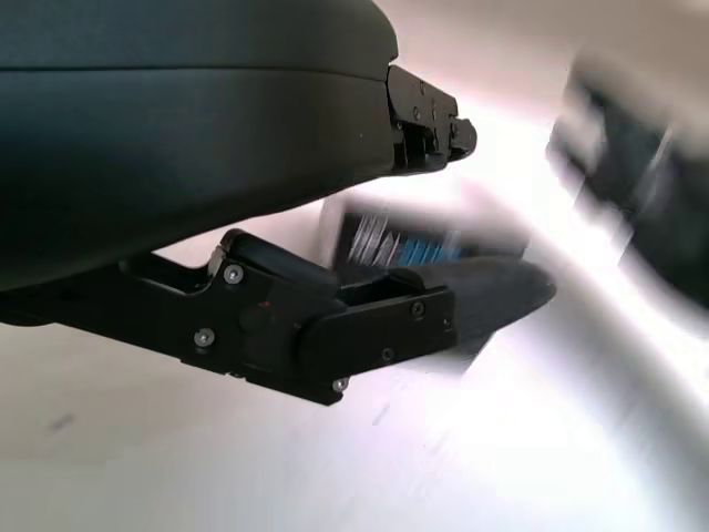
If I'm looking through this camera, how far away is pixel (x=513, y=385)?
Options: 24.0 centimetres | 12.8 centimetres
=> 24.0 centimetres
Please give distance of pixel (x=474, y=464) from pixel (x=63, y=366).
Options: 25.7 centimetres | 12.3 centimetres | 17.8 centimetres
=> 17.8 centimetres
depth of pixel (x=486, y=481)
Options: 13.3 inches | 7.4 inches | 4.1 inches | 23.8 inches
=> 7.4 inches
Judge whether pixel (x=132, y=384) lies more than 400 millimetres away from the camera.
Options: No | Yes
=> No
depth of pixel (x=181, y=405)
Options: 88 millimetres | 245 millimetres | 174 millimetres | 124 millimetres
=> 174 millimetres
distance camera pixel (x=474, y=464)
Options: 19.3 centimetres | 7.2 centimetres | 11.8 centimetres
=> 19.3 centimetres
